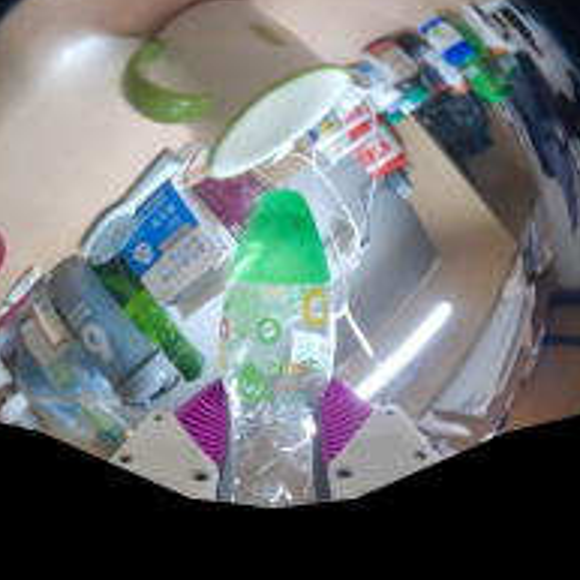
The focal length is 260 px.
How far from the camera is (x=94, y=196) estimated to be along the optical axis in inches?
7.64

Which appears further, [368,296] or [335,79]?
[368,296]

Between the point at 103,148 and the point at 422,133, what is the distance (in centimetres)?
53.2

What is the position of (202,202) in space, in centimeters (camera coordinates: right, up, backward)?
(-12.4, 12.4, -34.8)

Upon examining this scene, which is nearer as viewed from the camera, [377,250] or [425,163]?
[425,163]

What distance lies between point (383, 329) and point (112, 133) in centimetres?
57.4

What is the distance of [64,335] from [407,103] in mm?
613

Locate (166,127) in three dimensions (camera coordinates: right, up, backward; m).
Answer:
(-0.113, 0.149, -0.189)

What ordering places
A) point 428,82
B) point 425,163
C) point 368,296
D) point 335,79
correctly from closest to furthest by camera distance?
1. point 335,79
2. point 428,82
3. point 425,163
4. point 368,296

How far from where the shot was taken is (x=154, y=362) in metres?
0.282

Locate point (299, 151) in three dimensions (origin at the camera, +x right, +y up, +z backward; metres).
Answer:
(0.021, 0.269, -0.465)

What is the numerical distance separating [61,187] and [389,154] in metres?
0.517

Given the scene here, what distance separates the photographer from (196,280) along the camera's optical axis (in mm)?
340

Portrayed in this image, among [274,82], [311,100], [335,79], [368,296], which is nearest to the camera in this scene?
[274,82]

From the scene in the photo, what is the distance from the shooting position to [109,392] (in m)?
0.285

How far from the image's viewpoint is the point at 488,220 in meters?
0.408

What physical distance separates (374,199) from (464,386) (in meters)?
0.548

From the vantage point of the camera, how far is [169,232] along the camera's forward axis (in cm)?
30.7

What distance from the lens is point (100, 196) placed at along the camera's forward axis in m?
0.204

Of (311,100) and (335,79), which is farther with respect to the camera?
(311,100)

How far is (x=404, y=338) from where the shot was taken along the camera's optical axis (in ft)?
1.506

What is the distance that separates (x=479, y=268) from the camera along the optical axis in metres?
0.436
